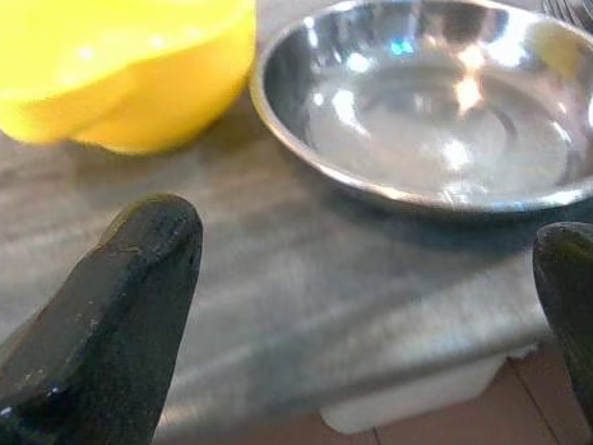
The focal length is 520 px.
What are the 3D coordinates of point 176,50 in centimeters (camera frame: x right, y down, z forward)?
(-4.1, -5.8, 17.5)

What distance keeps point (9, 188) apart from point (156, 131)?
6.8 cm

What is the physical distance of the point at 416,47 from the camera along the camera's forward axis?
256mm

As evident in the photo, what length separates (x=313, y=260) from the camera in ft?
0.600

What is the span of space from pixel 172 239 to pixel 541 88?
0.211m

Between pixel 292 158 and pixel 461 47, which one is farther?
pixel 461 47

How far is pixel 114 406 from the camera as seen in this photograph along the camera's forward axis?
0.222 ft

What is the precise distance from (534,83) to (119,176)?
194mm

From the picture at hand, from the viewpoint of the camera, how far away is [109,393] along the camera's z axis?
66 millimetres

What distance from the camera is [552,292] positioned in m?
0.091

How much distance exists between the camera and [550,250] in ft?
0.304

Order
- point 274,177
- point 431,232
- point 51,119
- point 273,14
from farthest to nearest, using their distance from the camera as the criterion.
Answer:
point 273,14, point 274,177, point 431,232, point 51,119

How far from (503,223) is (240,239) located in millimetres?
98

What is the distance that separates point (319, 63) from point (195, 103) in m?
0.073

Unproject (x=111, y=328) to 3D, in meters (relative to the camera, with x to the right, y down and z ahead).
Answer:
(-0.022, 0.013, 0.065)

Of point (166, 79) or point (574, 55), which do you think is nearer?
point (166, 79)

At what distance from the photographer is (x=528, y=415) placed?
2.740 ft

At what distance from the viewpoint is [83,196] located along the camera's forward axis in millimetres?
211

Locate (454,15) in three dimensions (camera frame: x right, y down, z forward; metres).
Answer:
(0.080, -0.105, 0.252)

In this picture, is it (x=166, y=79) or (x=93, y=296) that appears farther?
(x=166, y=79)

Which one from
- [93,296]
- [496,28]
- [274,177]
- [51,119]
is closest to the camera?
[93,296]

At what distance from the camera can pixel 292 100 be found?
22.4 centimetres

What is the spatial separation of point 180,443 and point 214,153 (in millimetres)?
118
